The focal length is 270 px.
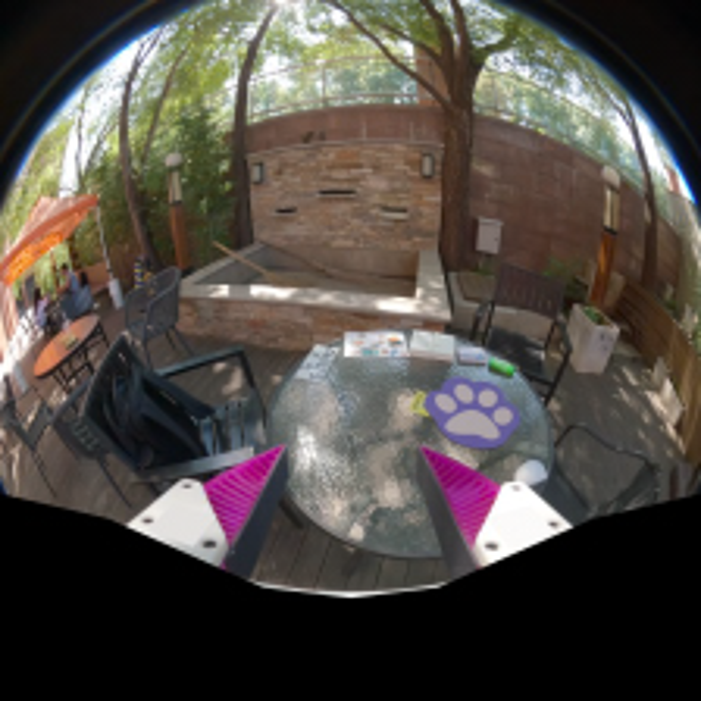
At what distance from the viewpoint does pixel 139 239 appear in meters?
3.002

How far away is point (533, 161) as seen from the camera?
2257 mm

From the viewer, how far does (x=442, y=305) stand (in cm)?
182.4

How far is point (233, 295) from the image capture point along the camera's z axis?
2.061m

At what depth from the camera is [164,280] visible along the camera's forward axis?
179.1cm

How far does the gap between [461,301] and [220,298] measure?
215.2cm

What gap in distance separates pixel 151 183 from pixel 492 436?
4.177 meters

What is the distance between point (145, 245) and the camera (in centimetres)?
314.8

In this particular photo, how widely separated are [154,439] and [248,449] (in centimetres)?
32.4

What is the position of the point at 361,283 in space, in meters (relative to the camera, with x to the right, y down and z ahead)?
(0.131, -0.826, 3.341)

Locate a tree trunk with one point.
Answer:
(461, 126)

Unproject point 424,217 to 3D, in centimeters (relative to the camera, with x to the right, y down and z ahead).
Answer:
(89.7, -162.2, 300.6)

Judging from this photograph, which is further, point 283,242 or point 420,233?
point 283,242

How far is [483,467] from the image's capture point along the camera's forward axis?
0.526m

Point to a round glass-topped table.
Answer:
(327, 402)

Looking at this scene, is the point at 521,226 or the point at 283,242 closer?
the point at 521,226

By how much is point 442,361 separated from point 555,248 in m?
3.558

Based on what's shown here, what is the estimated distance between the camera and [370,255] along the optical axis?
345.6cm

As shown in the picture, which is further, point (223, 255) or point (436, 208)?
point (223, 255)

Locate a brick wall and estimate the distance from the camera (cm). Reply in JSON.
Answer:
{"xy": [377, 173], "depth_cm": 281.7}

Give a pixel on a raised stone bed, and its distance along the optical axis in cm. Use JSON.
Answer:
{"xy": [298, 298], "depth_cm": 193.9}
